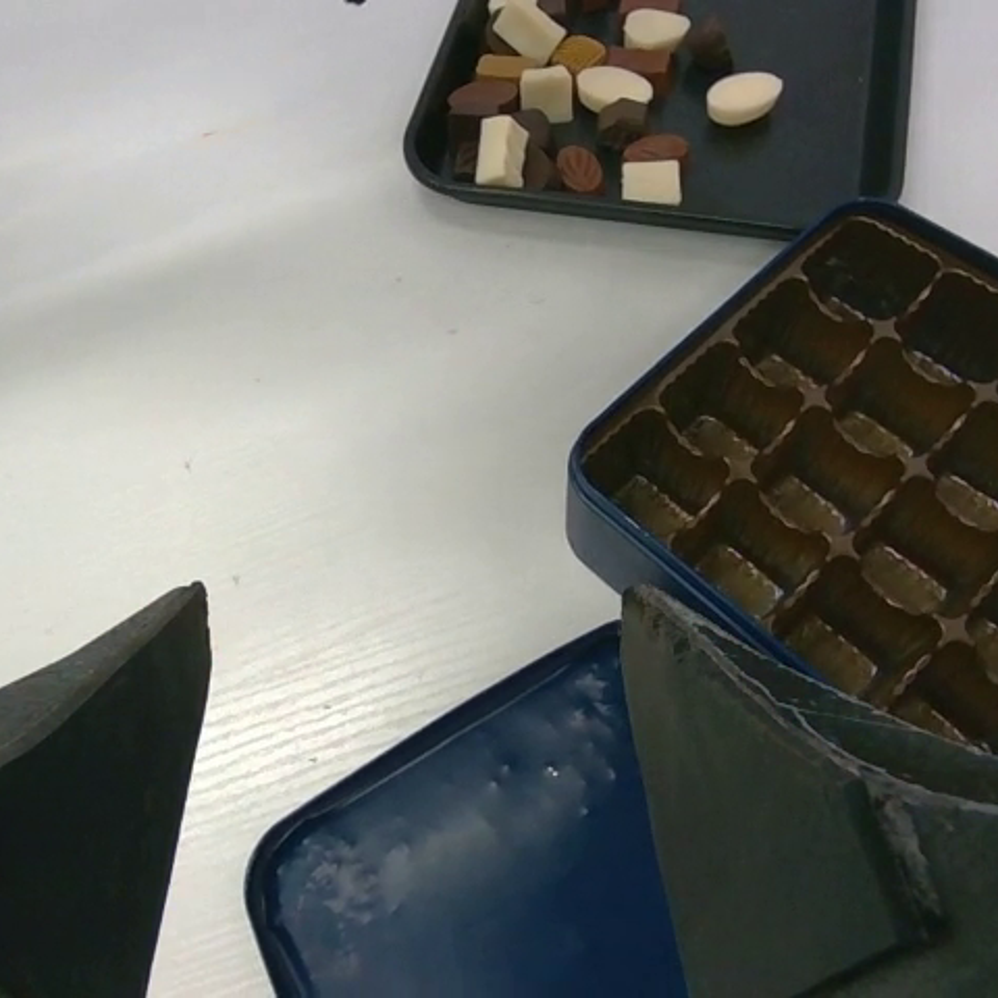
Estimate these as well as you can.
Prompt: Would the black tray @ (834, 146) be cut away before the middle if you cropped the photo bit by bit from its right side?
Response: yes

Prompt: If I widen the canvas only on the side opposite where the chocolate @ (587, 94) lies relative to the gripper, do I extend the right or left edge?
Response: left

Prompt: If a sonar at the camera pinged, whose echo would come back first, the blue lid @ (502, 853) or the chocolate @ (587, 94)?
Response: the blue lid

